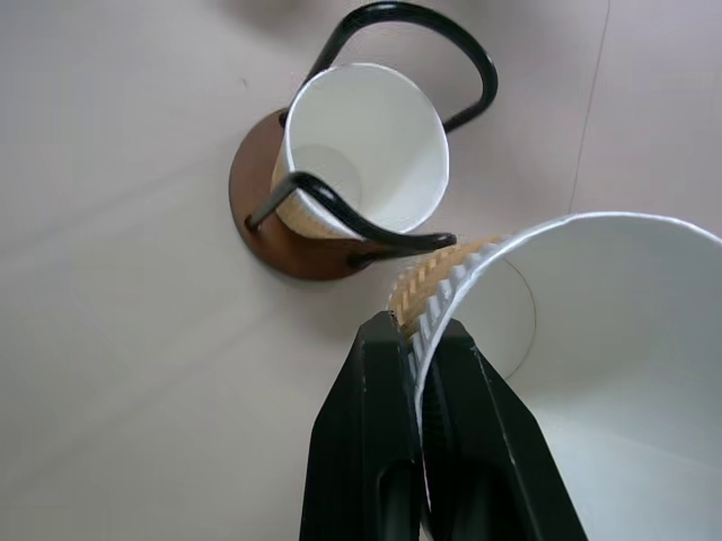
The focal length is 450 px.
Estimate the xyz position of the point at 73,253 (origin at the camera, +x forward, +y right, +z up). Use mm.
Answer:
(229, -145, 9)

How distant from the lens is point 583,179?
1.338 feet

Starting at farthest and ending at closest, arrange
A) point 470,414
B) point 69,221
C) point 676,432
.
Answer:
1. point 69,221
2. point 676,432
3. point 470,414

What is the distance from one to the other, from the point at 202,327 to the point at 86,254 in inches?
2.80

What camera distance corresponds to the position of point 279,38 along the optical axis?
28.1 centimetres

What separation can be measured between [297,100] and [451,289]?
0.15 metres

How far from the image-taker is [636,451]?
0.11m

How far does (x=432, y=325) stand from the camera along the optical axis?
0.07 meters

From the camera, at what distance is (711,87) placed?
51.9 cm

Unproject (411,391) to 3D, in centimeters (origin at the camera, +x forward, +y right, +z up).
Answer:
(6.4, 0.8, -1.8)

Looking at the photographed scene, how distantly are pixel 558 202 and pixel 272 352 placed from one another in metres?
0.28

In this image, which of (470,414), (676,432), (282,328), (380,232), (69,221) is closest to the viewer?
(470,414)

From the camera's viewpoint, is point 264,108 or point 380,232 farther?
point 264,108

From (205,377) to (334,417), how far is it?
20.9 centimetres

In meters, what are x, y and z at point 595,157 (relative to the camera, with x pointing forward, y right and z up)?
(0.417, 0.230, 0.108)

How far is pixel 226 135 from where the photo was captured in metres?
0.27

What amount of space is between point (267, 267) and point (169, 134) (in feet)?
0.31

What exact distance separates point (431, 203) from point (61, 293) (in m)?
0.19

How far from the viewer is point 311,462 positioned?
0.06m

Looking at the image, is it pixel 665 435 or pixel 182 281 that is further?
pixel 182 281

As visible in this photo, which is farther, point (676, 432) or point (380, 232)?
point (380, 232)

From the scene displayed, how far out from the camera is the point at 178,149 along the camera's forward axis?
0.831 ft

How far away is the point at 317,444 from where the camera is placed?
0.06 m
